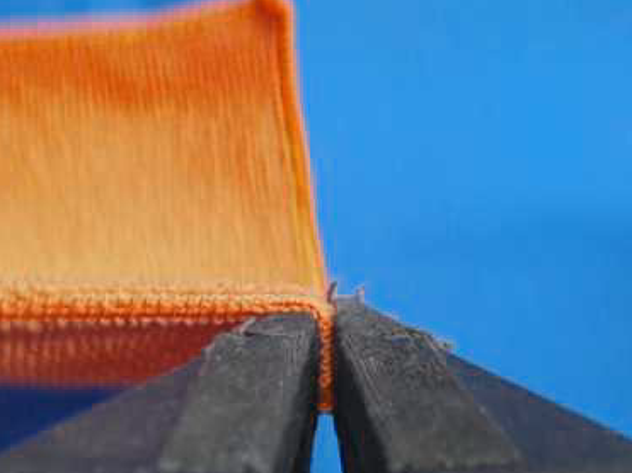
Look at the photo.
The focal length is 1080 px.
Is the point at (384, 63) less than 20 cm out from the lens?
No.
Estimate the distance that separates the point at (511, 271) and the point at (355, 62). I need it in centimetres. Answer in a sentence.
From the point at (511, 271) to the point at (355, 62) it is 6.3 cm.
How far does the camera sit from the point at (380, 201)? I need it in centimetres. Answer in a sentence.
The distance from the camera to the point at (380, 201) comes out to 25.0 cm.
